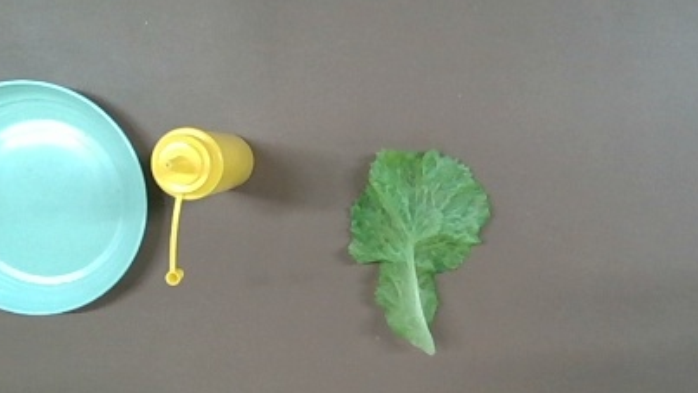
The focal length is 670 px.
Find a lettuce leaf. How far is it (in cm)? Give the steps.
Location: (423, 208)
Opposite edges: (381, 307), (444, 157)
Apparent size = √((444 - 381)² + (307 - 157)²) = 163 px
Physical size ≈ 13.9 cm
Depth = focal length · physical size / apparent size = 670 · 13.9 / 163 = 57.1 cm
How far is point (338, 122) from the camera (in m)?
0.575
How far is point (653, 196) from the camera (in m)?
0.581
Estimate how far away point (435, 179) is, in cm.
56.7
